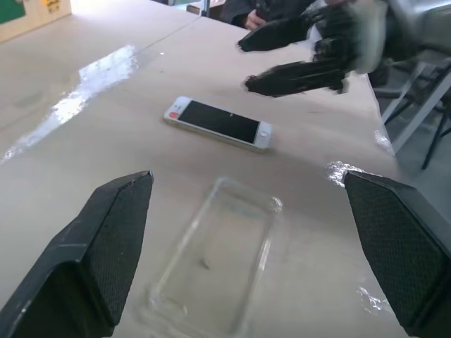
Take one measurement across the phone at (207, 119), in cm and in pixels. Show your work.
Physical size ≈ 12.2 cm
Endpoints: (169, 107), (270, 140)
Size in the image = √((270 - 169)² + (140 - 107)²) = 106 px
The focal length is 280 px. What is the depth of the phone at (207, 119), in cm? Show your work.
Depth = focal length · physical size / size in the image = 280 · 12.2 / 106 = 32.2 cm
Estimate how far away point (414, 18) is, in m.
0.226
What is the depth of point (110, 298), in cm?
6.5
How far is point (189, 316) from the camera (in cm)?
16.5
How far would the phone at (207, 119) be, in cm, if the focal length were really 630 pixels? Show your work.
Depth = focal length · physical size / size in the image = 630 · 12.2 / 106 = 72.5 cm
